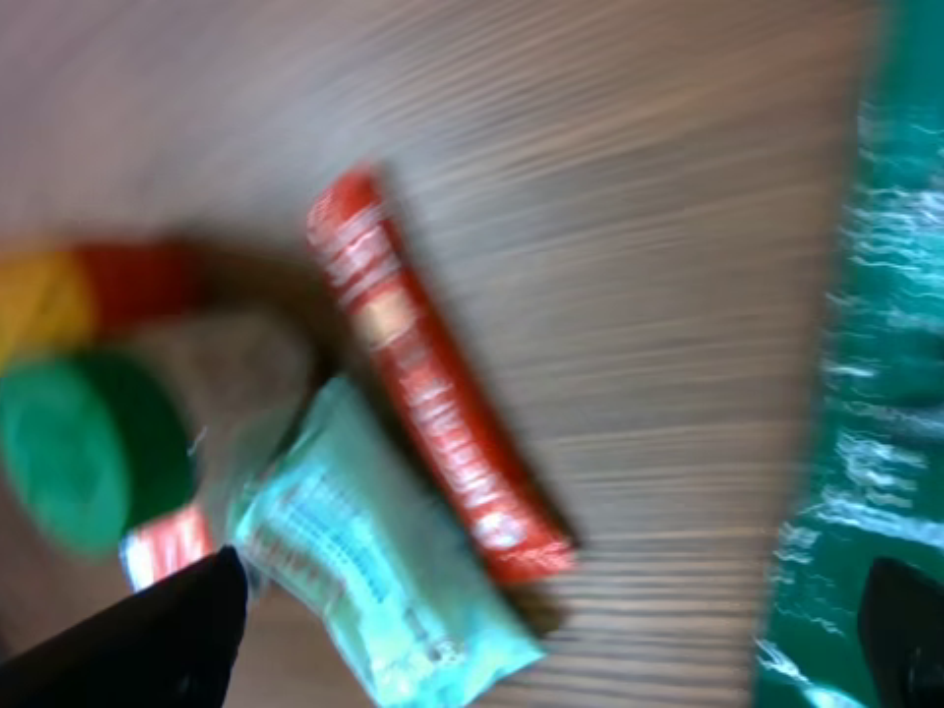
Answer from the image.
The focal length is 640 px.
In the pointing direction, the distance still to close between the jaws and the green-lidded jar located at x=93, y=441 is 8.2 centimetres.
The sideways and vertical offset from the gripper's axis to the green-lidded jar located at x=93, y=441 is 13.2 centimetres left and 2.8 centimetres down.
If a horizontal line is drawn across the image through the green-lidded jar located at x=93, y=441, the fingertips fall below it.
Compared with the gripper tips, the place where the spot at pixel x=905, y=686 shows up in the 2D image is lower.
